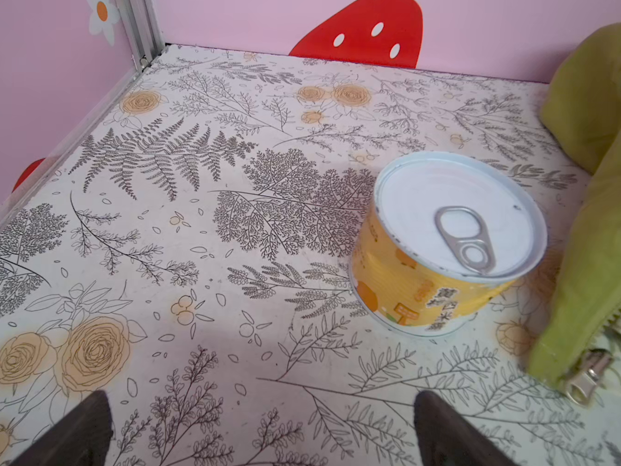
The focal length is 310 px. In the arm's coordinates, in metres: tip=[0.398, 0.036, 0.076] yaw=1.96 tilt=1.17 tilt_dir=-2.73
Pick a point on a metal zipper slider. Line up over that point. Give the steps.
Metal zipper slider: at (580, 386)
Spot straight below the gripper: (268, 444)
Gap right in the image ≈ 0.152 m
Gap up in the image ≈ 0.019 m
Image right, in the arm's axes = (cos(yaw), sin(yaw)) = (cos(1.96), sin(1.96)) = (-0.379, 0.925)
Image up, in the arm's axes = (-sin(yaw), cos(yaw)) = (-0.925, -0.379)
Move = gap right · image right + gap up · image up = 0.152 · (-0.379, 0.925) + 0.019 · (-0.925, -0.379) = (-0.075, 0.133) m
New position = tip + move = (0.398, 0.036) + (-0.075, 0.133) = (0.323, 0.169) m
Length of the move = √((-0.075)² + 0.133²) = 0.153 m
Already lined up (within 0.02 m)? 0.153 ≥ 0.02, so no
